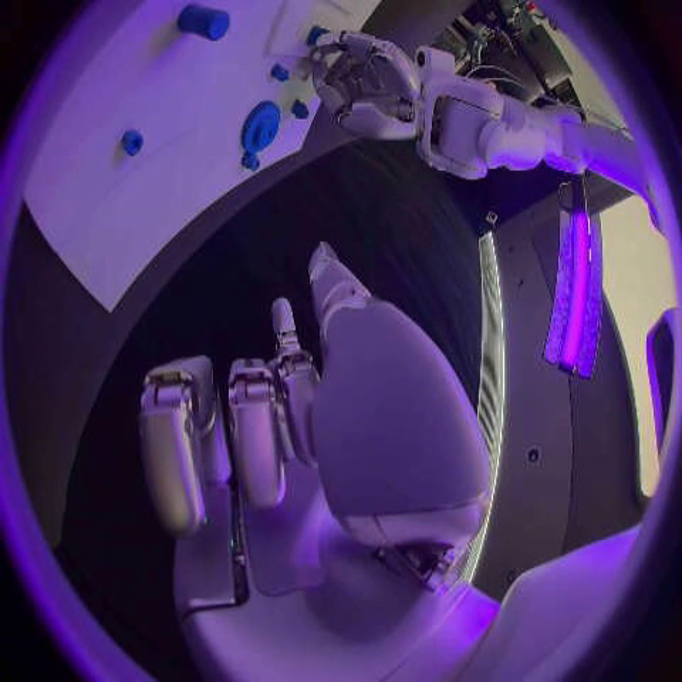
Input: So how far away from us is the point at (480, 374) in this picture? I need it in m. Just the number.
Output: 1.349
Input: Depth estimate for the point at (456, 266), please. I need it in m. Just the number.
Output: 1.487
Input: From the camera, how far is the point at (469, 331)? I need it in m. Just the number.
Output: 1.372
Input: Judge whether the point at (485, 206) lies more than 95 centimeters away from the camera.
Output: yes
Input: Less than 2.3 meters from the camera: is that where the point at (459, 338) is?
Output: yes
